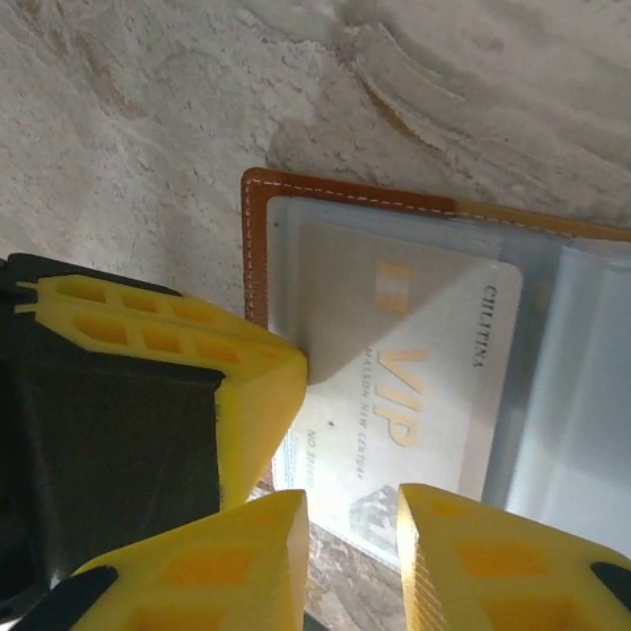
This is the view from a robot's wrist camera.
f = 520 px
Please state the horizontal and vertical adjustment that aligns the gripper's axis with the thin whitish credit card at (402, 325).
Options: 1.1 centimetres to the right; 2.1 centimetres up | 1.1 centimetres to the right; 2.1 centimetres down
1.1 centimetres to the right; 2.1 centimetres up
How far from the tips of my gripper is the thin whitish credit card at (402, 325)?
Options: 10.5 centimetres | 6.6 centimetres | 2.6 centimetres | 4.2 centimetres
4.2 centimetres
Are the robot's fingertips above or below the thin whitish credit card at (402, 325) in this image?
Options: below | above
below
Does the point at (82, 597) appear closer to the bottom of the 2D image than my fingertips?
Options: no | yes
yes
